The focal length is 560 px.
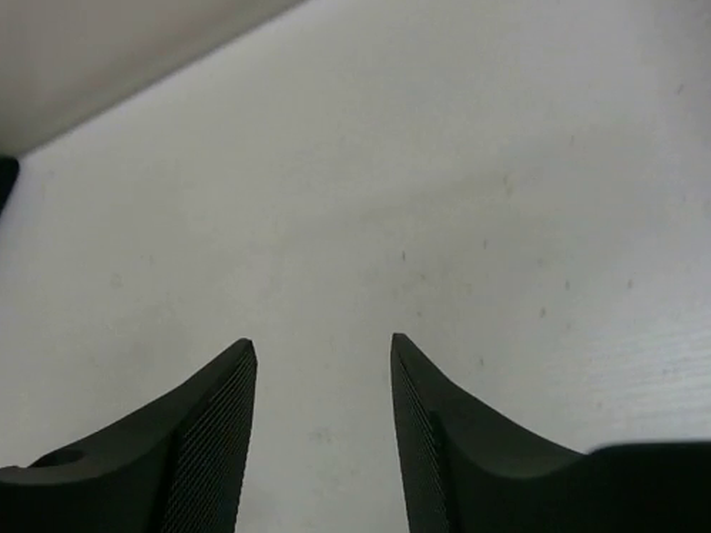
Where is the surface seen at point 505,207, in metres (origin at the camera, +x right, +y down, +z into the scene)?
(0.090, -0.036, 0.341)

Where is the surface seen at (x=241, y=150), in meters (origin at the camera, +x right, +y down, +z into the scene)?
(-0.095, -0.097, 0.466)

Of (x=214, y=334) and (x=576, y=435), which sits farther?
(x=214, y=334)

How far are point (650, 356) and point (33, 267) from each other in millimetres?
546

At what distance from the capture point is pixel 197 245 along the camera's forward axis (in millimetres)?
452

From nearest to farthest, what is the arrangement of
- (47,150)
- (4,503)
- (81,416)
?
(4,503) < (81,416) < (47,150)

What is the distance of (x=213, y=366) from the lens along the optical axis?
0.12m

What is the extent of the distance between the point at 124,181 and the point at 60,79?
6.07 inches

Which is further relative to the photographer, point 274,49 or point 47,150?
point 47,150

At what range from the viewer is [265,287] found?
40.5 centimetres

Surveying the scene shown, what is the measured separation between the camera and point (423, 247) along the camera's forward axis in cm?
35.7

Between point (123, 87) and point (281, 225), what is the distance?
1.006 ft

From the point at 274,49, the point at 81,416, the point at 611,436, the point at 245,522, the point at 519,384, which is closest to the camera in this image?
the point at 611,436

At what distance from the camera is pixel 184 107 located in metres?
0.52

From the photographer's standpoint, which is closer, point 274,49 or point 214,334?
point 214,334

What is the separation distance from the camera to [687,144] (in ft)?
1.00

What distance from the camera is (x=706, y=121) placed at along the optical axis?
0.30 metres

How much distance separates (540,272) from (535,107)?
0.11m

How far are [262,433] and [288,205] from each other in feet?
0.54

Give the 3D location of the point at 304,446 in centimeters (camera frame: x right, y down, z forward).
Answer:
(-3.2, 11.3, 34.7)

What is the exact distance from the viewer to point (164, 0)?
1.654 ft

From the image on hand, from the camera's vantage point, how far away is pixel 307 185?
1.374 feet

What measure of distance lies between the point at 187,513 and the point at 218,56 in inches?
19.93
